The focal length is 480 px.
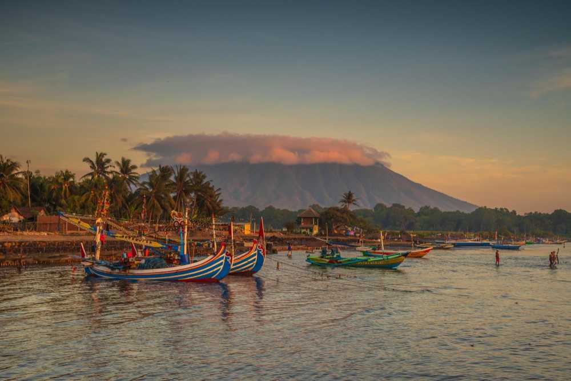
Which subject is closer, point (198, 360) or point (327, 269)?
point (198, 360)

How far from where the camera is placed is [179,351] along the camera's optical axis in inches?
862

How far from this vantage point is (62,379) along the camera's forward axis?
17.9 metres

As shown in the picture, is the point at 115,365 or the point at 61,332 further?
the point at 61,332

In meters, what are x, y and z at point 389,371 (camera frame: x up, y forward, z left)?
(-7.43, 19.73, -4.29)

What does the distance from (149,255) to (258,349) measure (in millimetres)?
55893

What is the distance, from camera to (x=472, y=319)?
29859mm

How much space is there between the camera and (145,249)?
6116 cm

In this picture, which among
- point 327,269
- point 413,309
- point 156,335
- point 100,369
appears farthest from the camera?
point 327,269

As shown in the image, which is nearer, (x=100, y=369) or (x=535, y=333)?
(x=100, y=369)

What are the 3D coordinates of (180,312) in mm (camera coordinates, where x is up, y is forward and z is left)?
(-7757, 30578, 6719)

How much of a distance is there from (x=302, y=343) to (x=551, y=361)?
11.2m

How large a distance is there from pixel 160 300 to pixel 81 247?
18768 mm

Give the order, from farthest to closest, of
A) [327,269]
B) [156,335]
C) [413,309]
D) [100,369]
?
[327,269] → [413,309] → [156,335] → [100,369]

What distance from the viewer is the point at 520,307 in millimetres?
34625

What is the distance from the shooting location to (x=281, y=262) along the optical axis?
7212 centimetres

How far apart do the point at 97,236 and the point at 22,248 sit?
25605 millimetres

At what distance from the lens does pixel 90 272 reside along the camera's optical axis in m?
47.4

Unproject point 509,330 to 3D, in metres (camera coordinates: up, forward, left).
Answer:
(-7.86, 26.94, -12.59)

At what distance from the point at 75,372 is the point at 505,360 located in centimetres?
1814

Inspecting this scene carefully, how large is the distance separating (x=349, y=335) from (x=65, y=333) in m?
14.7

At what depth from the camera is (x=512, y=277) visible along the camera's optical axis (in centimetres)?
5494

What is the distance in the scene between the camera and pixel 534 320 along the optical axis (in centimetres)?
2991
